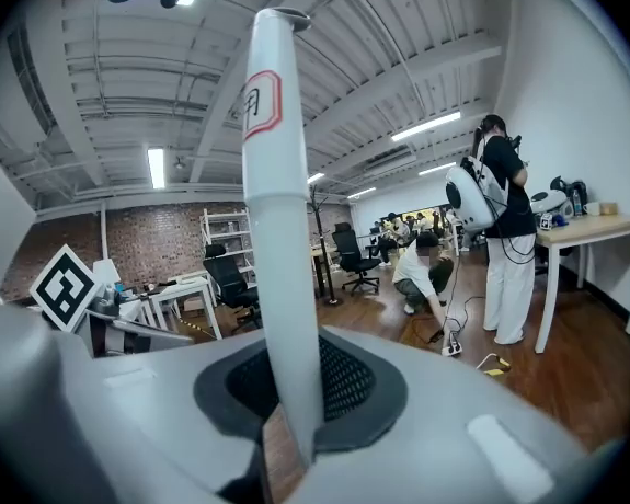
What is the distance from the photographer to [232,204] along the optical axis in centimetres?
394.4

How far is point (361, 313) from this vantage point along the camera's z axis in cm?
188.6

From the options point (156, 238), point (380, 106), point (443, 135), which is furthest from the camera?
point (443, 135)

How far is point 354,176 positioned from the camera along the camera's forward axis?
504.2 cm

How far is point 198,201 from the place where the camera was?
3271mm

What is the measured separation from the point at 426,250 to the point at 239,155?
350.2 cm

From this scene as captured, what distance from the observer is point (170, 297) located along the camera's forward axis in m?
1.229

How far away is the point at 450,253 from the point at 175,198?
6.522m

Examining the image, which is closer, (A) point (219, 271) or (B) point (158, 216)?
(A) point (219, 271)

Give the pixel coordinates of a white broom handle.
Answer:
[279, 241]

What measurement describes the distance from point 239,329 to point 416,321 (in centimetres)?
206.9

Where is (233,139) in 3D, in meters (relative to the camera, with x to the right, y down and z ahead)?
(-1.408, -1.965, 2.349)

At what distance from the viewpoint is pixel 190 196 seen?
3.118m

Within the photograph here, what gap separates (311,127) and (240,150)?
145.7cm

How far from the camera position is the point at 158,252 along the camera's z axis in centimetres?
264.2

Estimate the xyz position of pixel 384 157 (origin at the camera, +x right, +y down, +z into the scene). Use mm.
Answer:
(1996, -2676, 4133)

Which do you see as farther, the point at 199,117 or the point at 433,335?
the point at 199,117

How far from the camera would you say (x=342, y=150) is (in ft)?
12.027
